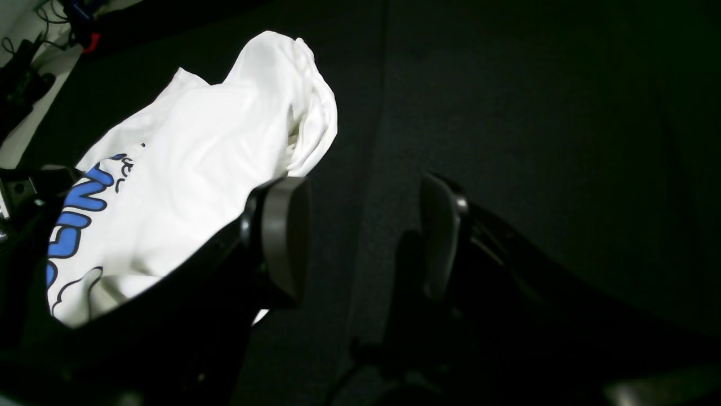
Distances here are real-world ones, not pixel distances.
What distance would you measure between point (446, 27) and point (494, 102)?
10.7cm

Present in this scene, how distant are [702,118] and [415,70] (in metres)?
0.215

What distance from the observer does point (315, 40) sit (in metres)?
0.370

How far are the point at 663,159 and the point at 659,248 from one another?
0.206 ft

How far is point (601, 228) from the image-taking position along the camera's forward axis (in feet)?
0.667

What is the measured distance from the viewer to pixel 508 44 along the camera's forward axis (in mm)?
278

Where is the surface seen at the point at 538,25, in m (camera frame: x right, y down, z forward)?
(0.159, -0.160, 0.276)

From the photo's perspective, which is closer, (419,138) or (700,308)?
(700,308)

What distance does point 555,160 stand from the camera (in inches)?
8.96

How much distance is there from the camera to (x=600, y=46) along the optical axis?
249 mm

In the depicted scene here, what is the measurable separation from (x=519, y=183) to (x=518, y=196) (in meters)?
0.010

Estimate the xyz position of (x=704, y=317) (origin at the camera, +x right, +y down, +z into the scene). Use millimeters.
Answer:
(194, 65, 170)

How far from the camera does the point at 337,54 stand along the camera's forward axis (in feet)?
1.139

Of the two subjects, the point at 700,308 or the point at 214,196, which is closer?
the point at 700,308

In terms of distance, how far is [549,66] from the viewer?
0.257 m

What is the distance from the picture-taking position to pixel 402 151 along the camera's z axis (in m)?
0.272

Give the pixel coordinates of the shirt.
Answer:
[214, 141]
